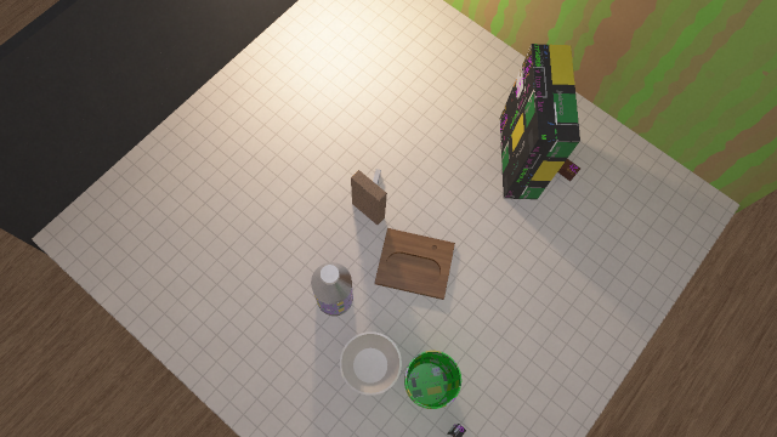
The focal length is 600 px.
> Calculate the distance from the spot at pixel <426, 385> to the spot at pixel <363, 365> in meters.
0.12 m
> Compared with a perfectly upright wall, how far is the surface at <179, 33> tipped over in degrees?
0 degrees
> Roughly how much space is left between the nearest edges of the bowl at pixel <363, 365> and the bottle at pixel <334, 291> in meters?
0.05 m
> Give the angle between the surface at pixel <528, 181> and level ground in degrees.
90 degrees
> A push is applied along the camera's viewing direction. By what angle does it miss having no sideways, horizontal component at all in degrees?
20 degrees
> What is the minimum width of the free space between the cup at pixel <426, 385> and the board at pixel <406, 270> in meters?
0.11 m
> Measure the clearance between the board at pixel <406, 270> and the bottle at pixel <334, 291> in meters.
0.04 m
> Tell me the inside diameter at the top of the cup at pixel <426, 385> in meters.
0.09 m
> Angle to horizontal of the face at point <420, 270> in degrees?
0 degrees
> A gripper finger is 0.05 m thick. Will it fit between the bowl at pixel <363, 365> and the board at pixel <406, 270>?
Yes
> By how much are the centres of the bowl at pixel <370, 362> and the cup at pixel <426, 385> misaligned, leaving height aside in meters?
0.11 m
